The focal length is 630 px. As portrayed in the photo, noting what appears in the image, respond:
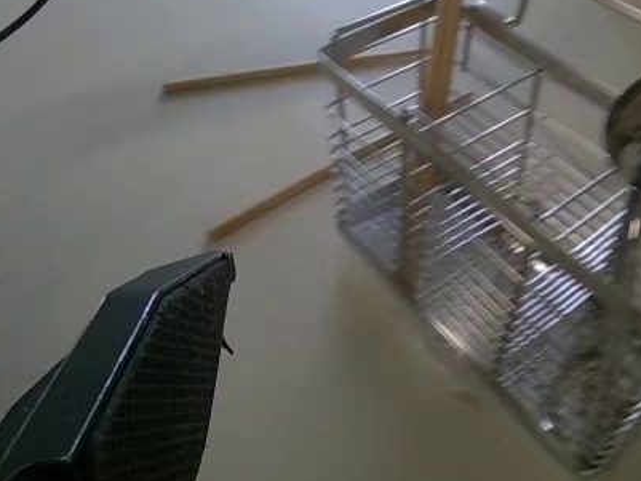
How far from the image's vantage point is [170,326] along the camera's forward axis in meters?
0.077

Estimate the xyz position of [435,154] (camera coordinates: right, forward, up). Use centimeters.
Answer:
(4.5, 24.2, 3.3)

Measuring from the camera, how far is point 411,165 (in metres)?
0.312

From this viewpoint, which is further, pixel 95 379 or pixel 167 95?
pixel 167 95

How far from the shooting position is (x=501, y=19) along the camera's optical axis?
298mm

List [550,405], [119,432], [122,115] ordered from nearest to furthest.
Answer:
[119,432] < [550,405] < [122,115]

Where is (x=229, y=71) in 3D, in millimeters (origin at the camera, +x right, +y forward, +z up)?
(-75, 528, 141)

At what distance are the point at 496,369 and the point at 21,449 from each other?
282mm

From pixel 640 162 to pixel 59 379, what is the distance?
252 millimetres

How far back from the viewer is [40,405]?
0.064 metres

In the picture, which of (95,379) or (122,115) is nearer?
(95,379)

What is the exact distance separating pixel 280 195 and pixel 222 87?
13.9 cm

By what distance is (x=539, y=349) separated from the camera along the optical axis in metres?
0.304

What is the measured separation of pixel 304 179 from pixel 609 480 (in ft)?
0.850

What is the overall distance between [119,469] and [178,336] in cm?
1.9

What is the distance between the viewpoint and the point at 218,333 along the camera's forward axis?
0.096m

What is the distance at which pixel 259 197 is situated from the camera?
0.428 meters

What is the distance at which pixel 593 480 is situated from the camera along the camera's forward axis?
0.283 m

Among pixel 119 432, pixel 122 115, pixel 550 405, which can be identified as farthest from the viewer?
pixel 122 115

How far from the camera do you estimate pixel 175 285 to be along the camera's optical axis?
0.084 metres

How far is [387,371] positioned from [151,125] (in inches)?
10.84

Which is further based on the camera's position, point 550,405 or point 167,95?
point 167,95

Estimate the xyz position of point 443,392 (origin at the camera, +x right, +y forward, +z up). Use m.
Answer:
(0.064, 0.323, -0.079)
